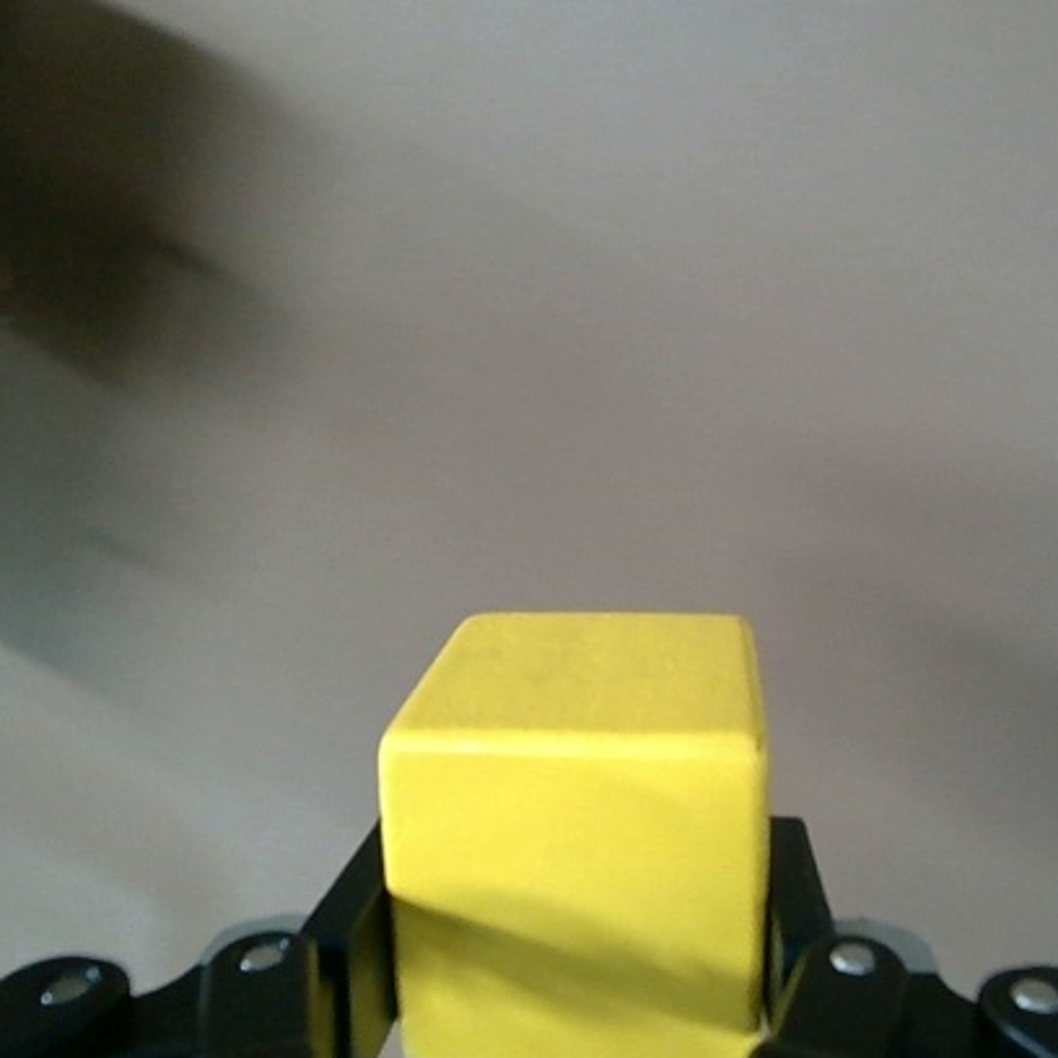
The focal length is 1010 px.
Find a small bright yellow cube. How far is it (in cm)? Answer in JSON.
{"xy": [579, 828], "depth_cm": 12.2}
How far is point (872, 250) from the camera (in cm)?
42.2
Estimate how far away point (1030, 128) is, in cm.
39.7
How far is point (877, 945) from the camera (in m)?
0.116
